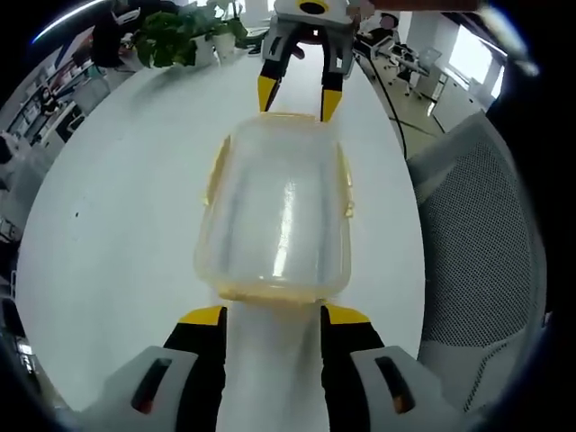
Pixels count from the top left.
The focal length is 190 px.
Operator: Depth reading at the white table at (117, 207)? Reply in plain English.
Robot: 22.0 cm, roughly.
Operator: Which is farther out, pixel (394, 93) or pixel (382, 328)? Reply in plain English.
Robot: I think pixel (394, 93).
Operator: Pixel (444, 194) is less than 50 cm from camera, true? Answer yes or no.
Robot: yes
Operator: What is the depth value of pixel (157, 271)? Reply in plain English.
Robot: It's roughly 18.2 cm from the lens.
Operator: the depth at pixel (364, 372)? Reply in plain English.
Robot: Around 4.4 cm.
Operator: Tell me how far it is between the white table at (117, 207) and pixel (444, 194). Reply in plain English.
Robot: 51.2 cm or so.
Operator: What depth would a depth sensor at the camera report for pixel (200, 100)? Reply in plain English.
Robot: Roughly 34.0 cm.
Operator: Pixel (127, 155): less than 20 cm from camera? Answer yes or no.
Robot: no
